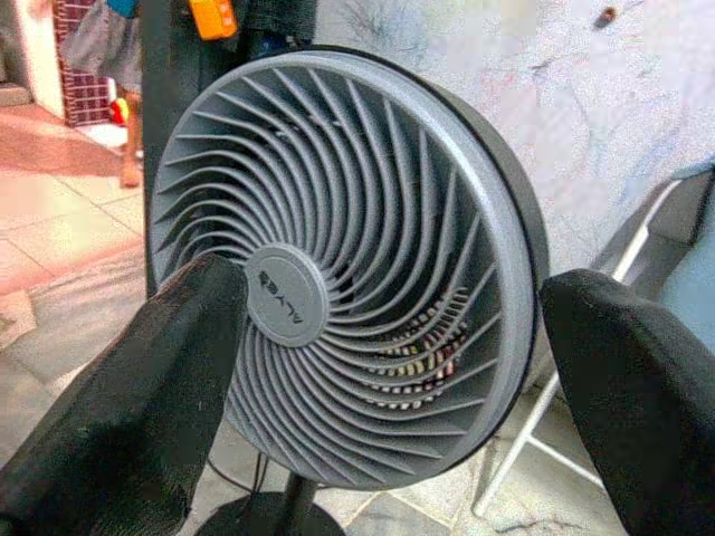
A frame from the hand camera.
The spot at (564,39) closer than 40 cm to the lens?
nope
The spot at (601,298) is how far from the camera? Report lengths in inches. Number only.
3.3
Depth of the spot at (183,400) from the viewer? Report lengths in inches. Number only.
2.7
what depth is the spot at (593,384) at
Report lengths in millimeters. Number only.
83
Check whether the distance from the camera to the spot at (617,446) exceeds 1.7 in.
yep
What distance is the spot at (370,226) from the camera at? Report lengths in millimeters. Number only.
230
